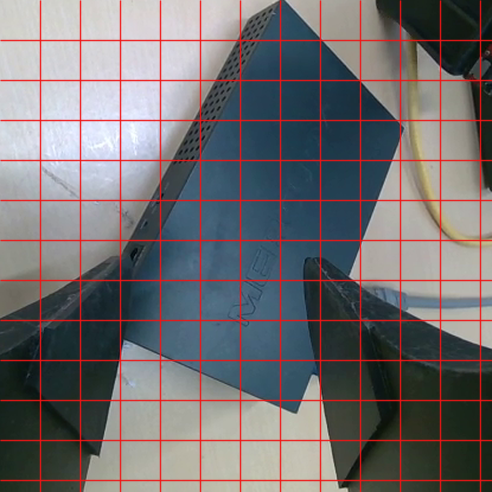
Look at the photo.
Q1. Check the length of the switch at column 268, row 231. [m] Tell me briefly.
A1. close to 0.155 metres

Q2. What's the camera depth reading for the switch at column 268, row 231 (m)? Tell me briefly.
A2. About 0.197 metres from the camera.

